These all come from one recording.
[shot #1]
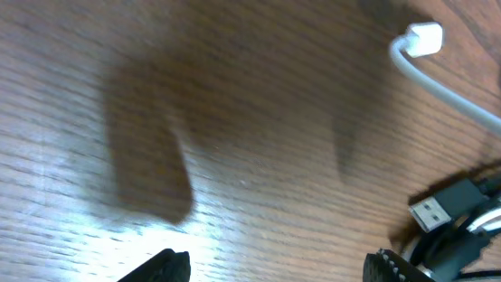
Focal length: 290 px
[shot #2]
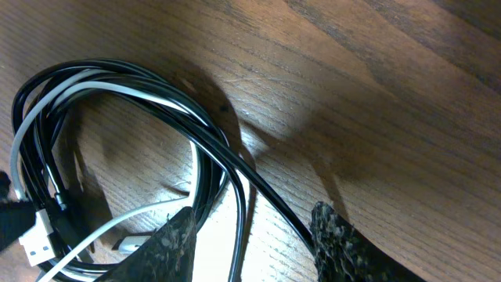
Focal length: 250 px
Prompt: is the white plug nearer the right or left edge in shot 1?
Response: right

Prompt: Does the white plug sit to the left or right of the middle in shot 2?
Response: left

